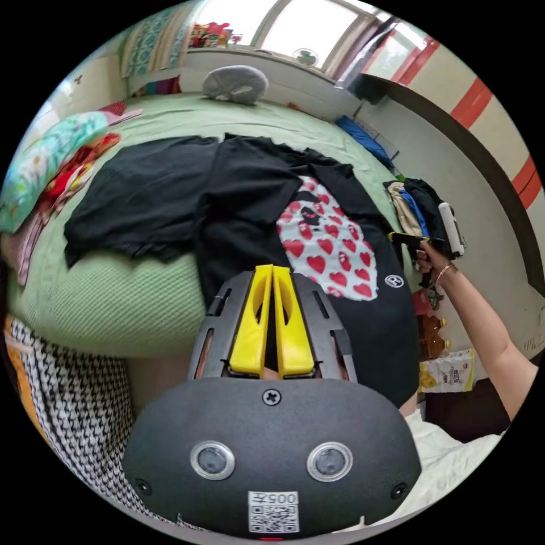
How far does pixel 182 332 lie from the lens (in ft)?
0.76

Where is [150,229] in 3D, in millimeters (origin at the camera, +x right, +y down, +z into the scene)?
(-221, -82, 222)

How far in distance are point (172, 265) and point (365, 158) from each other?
1.34 m

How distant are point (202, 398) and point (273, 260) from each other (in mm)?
253

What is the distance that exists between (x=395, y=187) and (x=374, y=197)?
0.15 meters

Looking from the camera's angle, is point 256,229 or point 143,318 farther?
point 256,229

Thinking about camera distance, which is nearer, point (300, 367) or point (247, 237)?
point (300, 367)

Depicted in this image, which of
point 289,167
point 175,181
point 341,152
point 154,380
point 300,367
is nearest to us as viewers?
point 300,367

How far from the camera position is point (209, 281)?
25.0cm

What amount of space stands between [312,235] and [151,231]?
0.32m

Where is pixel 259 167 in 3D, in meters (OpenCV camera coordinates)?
(-0.043, -0.276, 0.347)

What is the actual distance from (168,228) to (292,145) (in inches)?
22.82

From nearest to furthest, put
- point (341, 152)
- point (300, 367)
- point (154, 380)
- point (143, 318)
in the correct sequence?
point (300, 367) < point (143, 318) < point (154, 380) < point (341, 152)

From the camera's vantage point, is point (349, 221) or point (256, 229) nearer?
point (256, 229)

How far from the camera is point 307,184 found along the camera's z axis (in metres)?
0.42

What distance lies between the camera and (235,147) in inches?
13.44

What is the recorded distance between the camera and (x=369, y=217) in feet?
1.43

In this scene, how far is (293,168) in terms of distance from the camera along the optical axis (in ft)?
1.36

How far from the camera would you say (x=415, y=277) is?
505 mm

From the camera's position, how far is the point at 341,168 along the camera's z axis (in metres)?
0.51

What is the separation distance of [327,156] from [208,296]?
0.68 meters

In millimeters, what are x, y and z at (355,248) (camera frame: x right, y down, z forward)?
(197, -68, 365)

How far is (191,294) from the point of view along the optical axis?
239 millimetres
